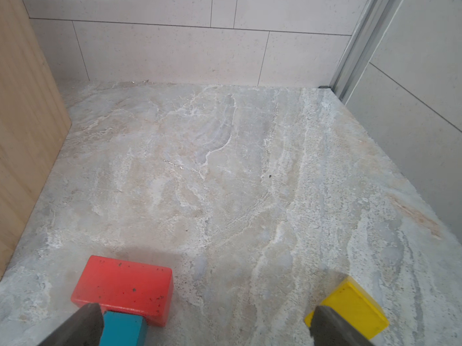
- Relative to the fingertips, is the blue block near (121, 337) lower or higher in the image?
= lower
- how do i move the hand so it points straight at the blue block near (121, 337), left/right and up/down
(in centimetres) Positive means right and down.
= [-5.1, 4.6]
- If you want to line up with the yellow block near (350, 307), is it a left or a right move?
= right
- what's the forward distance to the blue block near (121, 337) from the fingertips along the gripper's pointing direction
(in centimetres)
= 1.7
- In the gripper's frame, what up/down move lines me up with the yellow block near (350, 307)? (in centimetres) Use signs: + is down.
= 4.7
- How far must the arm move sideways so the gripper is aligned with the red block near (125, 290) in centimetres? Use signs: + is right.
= -5.4
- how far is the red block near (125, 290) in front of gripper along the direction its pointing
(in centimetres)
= 3.7
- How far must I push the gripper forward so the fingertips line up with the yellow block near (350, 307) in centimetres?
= 3.8
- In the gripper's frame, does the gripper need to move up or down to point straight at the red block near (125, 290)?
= down
